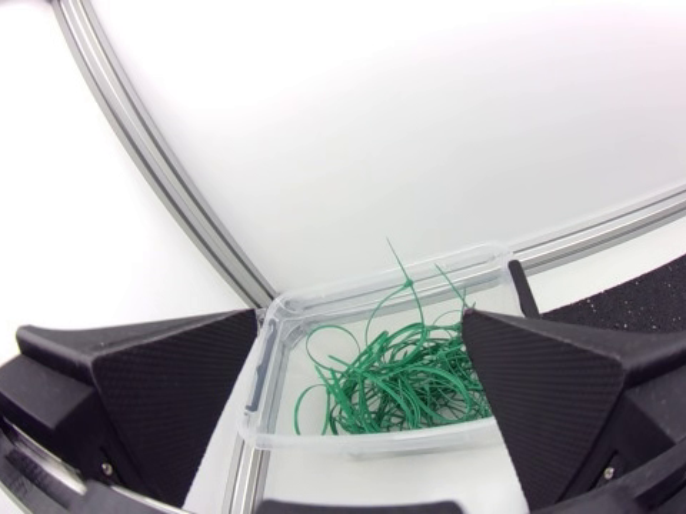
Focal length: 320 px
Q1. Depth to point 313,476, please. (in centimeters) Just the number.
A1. 37.1

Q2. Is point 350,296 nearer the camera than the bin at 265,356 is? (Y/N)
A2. N

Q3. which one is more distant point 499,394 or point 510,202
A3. point 510,202

